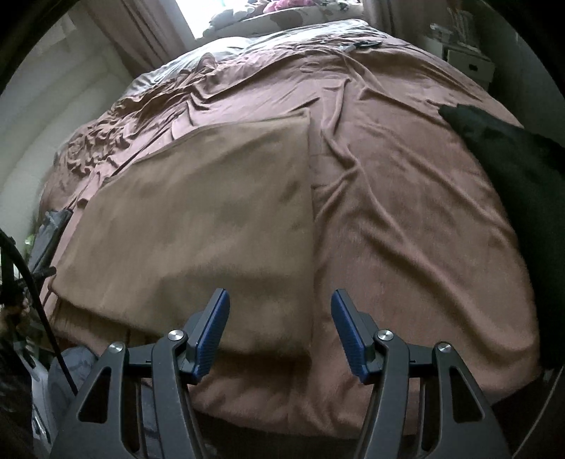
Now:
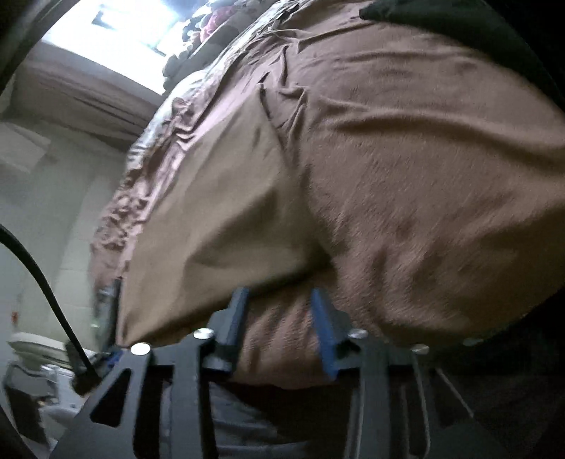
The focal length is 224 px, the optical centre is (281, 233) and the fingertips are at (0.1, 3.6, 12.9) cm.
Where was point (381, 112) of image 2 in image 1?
[413, 254]
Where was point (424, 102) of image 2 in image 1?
[448, 265]
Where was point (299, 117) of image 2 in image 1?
[338, 195]
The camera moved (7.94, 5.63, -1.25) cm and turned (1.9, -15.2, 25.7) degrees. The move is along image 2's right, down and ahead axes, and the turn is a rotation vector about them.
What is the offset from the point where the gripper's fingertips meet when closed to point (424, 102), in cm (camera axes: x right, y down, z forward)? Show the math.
Match in image 1: (448, 265)
Lens distortion: too large to triangulate
Depth ~ 13.2 cm
Right of the camera ~ 11.9 cm
Down from the camera ~ -10.8 cm
Offset = (right, down, depth) - fingertips = (11.9, -10.8, 13.2) - (0.1, 3.6, 12.9) = (11.8, -14.4, 0.3) cm
Would the fingertips close on that exact spot? no
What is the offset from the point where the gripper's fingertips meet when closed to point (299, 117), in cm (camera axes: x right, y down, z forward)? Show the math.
Match in image 1: (338, 195)
Lens distortion: large, but it has little effect on this depth
Without the rotation = (338, 195) rotated by (-1.9, 15.2, -25.7) degrees = (381, 162)
Disparity in x = 381 - 299 = 82 px
Pixels from centre = 381 - 281 = 100 px
Depth = (focal length * move right - pixels from centre * move ahead) / disparity = (224 * 7.94 - 100 * (-1.25)) / 82 = (1778.56 - (-125)) / 82 = 1903.56 / 82 = 23.2 cm
Right of the camera ~ 2.0 cm
Down from the camera ~ -13.3 cm
Offset = (right, down, depth) - fingertips = (2.0, -13.3, 23.2) - (0.1, 3.6, 12.9) = (1.9, -16.9, 10.3) cm
Would the fingertips close on that exact spot? no
